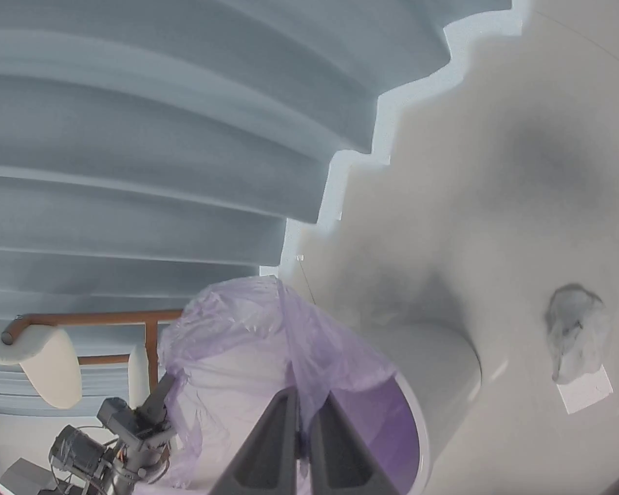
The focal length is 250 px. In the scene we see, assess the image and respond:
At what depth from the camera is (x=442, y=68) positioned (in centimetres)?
40.8

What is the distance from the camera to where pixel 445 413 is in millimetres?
202

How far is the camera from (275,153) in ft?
1.683

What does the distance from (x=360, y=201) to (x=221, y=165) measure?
0.304 m

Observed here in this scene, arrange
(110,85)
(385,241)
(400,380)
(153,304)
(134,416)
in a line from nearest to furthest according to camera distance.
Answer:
(400,380) → (134,416) → (110,85) → (385,241) → (153,304)

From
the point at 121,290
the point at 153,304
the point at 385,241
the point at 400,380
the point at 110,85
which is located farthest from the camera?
the point at 153,304

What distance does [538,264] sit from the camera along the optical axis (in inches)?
11.09

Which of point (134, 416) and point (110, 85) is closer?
point (134, 416)

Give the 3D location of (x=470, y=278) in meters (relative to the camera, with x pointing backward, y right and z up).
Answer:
(-0.361, 0.258, -0.046)

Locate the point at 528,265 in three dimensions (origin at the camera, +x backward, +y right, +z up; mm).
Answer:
(-293, 316, -22)

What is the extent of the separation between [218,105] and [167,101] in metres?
0.090

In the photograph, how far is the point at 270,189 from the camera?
527mm

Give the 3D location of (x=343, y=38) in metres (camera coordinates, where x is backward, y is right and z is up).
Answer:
(-0.350, 0.056, 0.347)

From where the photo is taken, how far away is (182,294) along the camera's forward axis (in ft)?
2.225

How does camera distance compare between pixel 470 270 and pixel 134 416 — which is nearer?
pixel 134 416

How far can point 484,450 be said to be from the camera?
0.933 ft

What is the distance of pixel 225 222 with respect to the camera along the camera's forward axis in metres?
0.617

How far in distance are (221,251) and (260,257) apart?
0.380 feet

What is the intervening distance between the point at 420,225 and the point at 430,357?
25.7 centimetres

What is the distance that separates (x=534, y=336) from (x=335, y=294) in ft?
1.360

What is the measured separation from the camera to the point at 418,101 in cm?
45.4

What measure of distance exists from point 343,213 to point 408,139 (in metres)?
0.223

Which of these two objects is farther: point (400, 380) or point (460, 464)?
point (460, 464)
